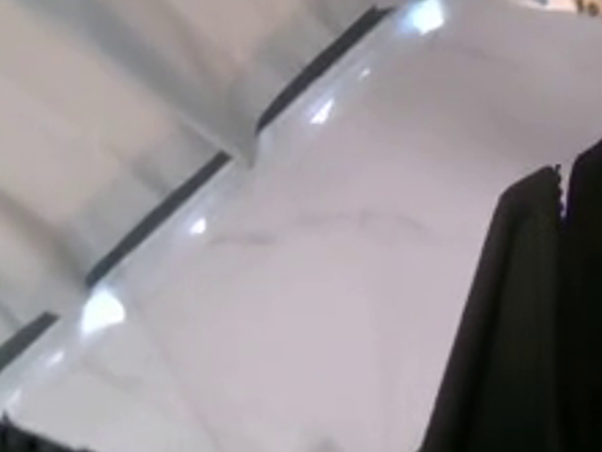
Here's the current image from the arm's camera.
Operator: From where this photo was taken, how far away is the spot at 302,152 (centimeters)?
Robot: 158.3 centimeters.
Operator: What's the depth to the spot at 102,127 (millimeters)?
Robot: 1570 millimeters.
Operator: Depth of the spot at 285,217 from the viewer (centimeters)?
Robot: 152.7 centimeters.
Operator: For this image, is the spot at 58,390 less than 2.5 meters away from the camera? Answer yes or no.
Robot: Yes.
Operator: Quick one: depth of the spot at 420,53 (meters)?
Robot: 1.548 meters.
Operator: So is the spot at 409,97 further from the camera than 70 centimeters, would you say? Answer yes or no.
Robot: Yes.
